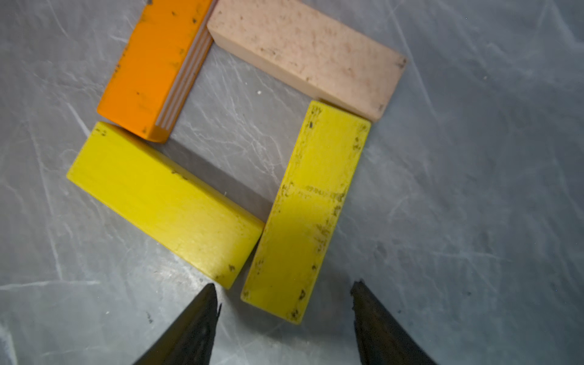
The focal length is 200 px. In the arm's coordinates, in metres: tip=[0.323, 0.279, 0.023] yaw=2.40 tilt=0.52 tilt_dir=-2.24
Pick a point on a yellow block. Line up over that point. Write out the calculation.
Yellow block: pixel (185, 214)
Where the gripper would land: (287, 295)
Offset right in the image: about -0.045 m
Offset up in the image: about 0.035 m
Image right, in the arm's axes = (cos(yaw), sin(yaw)) = (cos(2.40), sin(2.40)) = (-0.737, 0.675)
Image up, in the arm's axes = (-sin(yaw), cos(yaw)) = (-0.675, -0.737)
Move = offset right * image right + offset up * image up = -0.045 * (-0.737, 0.675) + 0.035 * (-0.675, -0.737) = (0.010, -0.056) m
New position = tip + move = (0.323, 0.279) + (0.010, -0.056) = (0.333, 0.223) m
Length of the move = sqrt(0.010^2 + (-0.056)^2) = 0.057 m
Lined up already (within 0.02 m)? 0.057 >= 0.02, so no
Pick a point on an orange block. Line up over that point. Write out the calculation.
Orange block: pixel (169, 43)
Where the gripper would land: (287, 295)
Offset right in the image: about -0.055 m
Offset up in the image: about 0.107 m
Image right, in the arm's axes = (cos(yaw), sin(yaw)) = (cos(2.40), sin(2.40)) = (-0.737, 0.675)
Image up, in the arm's axes = (-sin(yaw), cos(yaw)) = (-0.675, -0.737)
Move = offset right * image right + offset up * image up = -0.055 * (-0.737, 0.675) + 0.107 * (-0.675, -0.737) = (-0.032, -0.116) m
New position = tip + move = (0.323, 0.279) + (-0.032, -0.116) = (0.291, 0.163) m
Length of the move = sqrt((-0.032)^2 + (-0.116)^2) = 0.120 m
Lined up already (within 0.02 m)? 0.120 >= 0.02, so no
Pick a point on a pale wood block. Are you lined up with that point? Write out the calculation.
Pale wood block: pixel (317, 55)
Where the gripper would land: (287, 295)
Offset right in the image: about 0.013 m
Offset up in the image: about 0.101 m
Image right, in the arm's axes = (cos(yaw), sin(yaw)) = (cos(2.40), sin(2.40)) = (-0.737, 0.675)
Image up, in the arm's axes = (-sin(yaw), cos(yaw)) = (-0.675, -0.737)
Move = offset right * image right + offset up * image up = 0.013 * (-0.737, 0.675) + 0.101 * (-0.675, -0.737) = (-0.078, -0.066) m
New position = tip + move = (0.323, 0.279) + (-0.078, -0.066) = (0.245, 0.213) m
Length of the move = sqrt((-0.078)^2 + (-0.066)^2) = 0.102 m
Lined up (within 0.02 m)? 0.102 >= 0.02, so no
